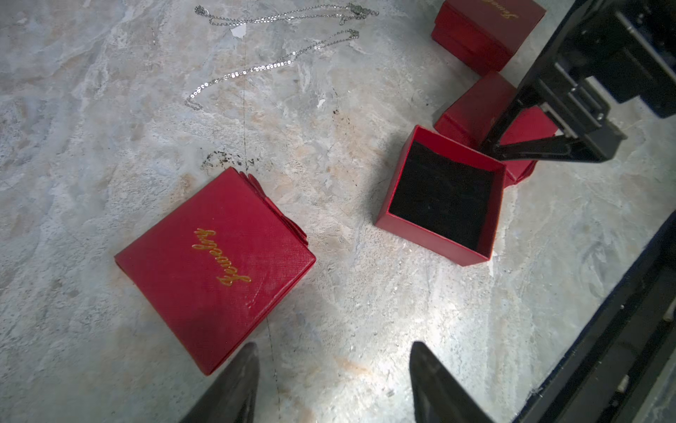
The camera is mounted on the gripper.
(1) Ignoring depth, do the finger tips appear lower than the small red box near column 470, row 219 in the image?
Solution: yes
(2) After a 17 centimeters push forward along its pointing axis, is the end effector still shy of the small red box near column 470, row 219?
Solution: no
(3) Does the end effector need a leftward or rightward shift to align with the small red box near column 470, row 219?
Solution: right
